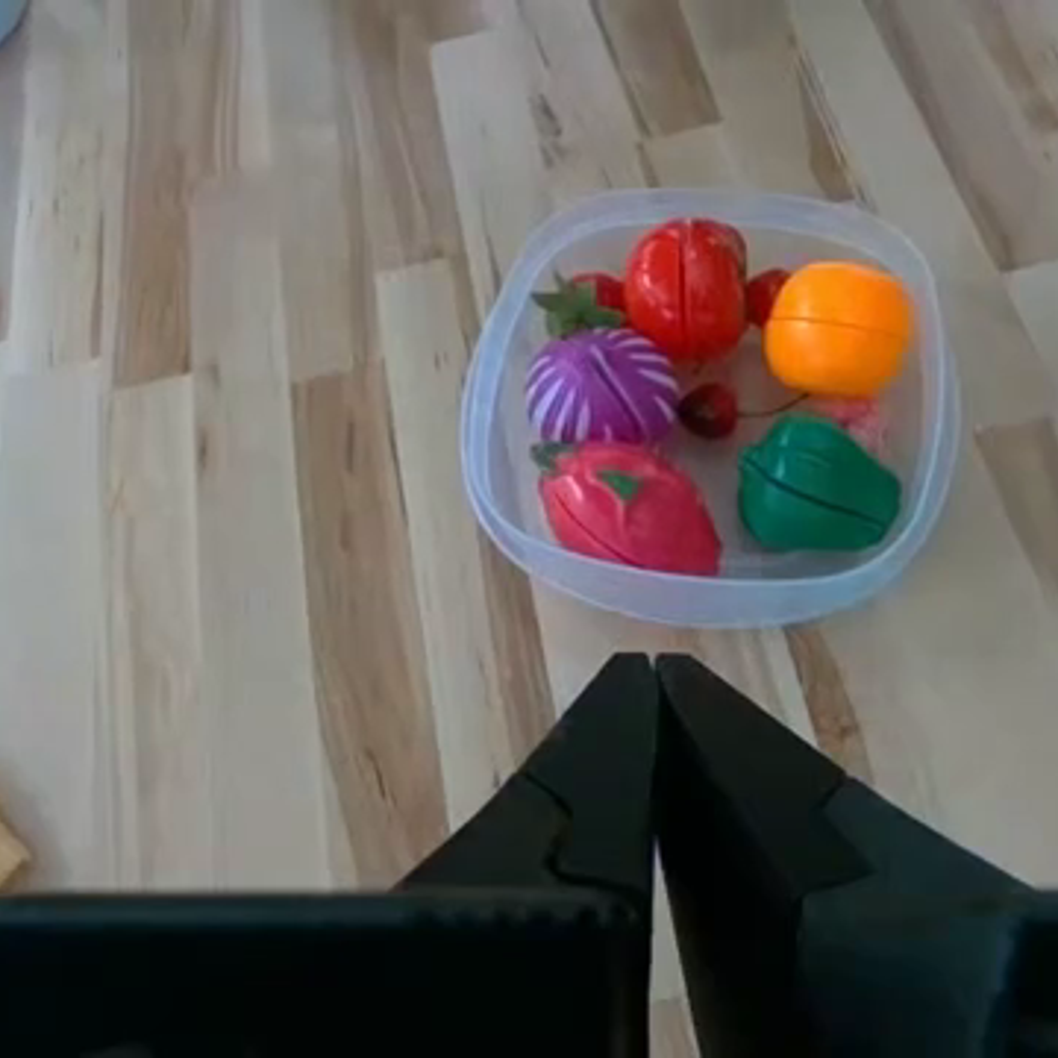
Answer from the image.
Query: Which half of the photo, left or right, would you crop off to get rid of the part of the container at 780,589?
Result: right
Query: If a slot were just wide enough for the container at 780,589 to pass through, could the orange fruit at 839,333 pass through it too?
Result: yes
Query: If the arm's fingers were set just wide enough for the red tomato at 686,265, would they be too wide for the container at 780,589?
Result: no
